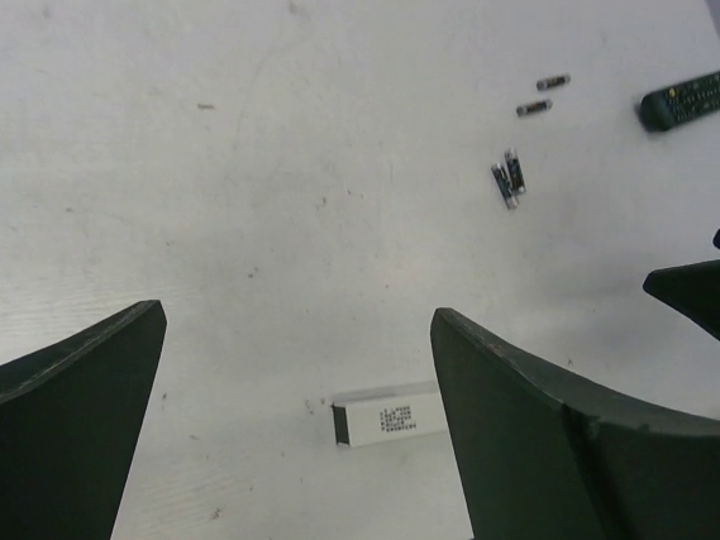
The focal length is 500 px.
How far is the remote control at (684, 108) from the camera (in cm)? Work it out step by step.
Real size: about 4.5 cm
Endpoints: (676, 85), (689, 122)
Size in pixels = sqrt((689 - 676)^2 + (122 - 85)^2) = 39 px
Depth = focal length * real size / size in pixels = 500 * 4.5 / 39 = 57.7 cm
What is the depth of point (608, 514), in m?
0.06
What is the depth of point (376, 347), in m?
0.37
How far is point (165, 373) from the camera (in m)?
0.32
